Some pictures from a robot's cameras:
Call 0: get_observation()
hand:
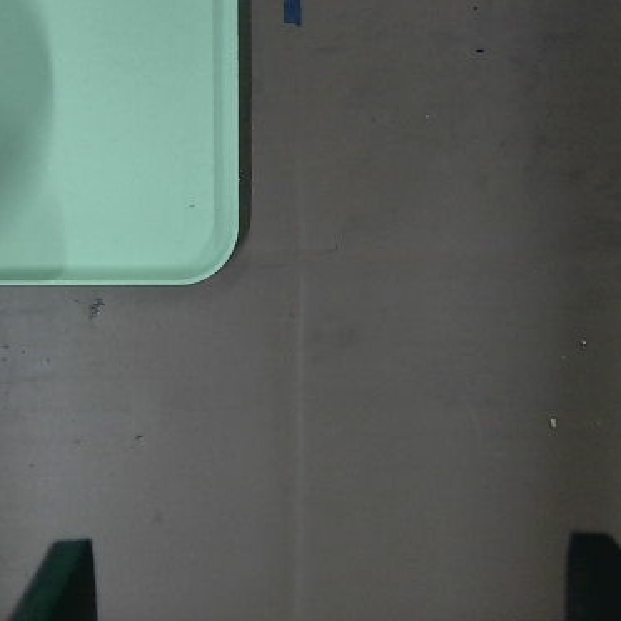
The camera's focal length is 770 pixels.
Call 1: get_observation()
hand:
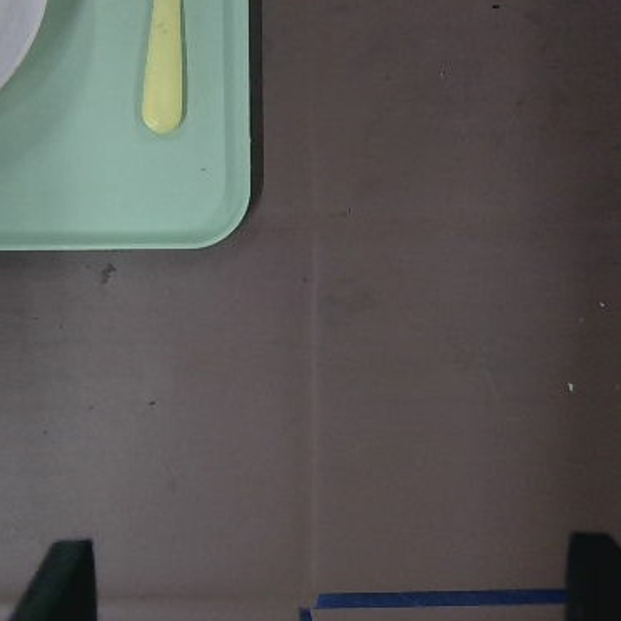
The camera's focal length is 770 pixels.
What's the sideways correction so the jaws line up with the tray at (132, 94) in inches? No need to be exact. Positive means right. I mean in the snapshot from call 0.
-4
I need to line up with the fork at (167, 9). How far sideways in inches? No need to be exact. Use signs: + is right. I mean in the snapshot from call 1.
-3
